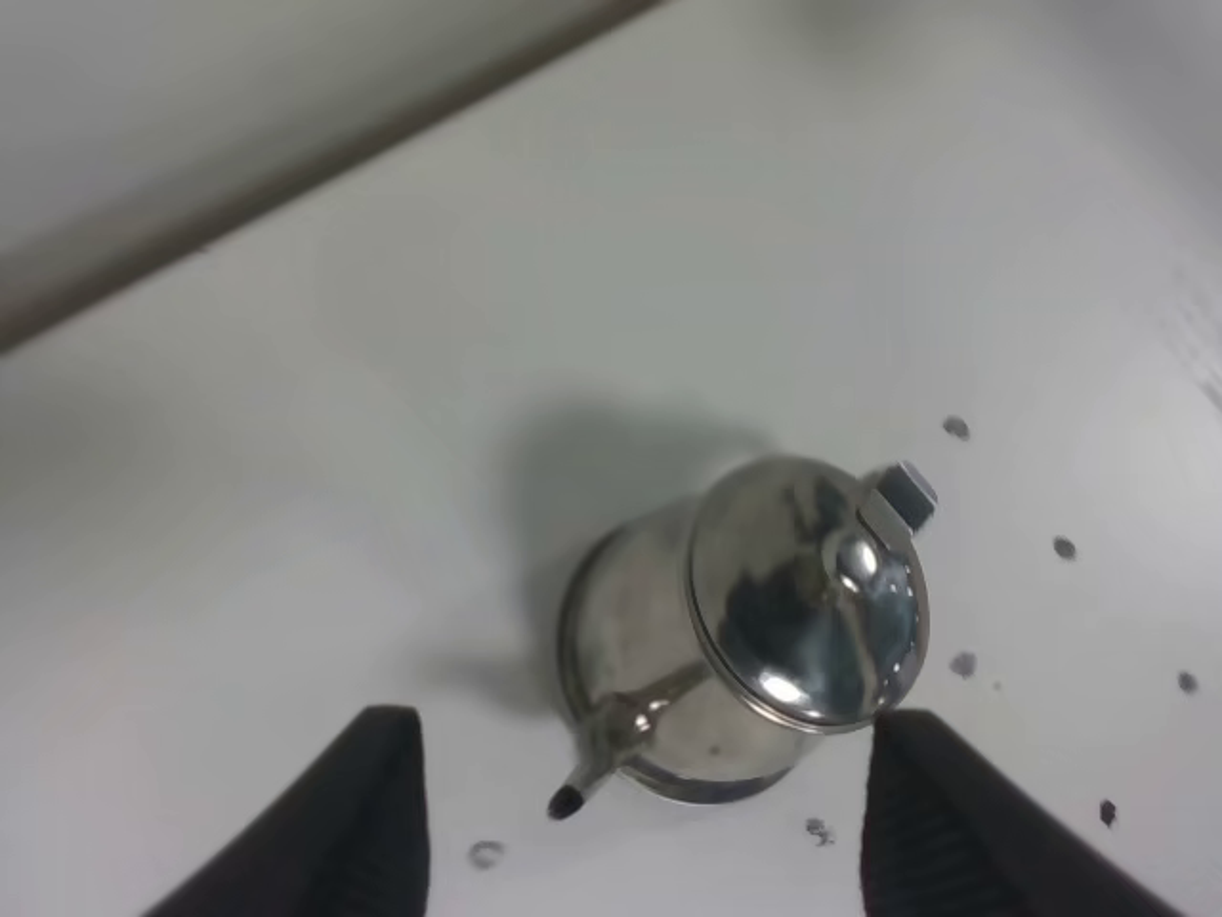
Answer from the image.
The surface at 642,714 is 5.1 cm above the tabletop.
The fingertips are 23.0 cm off the tabletop.
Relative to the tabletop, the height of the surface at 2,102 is 2.6 cm.
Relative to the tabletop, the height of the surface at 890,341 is 0.0 cm.
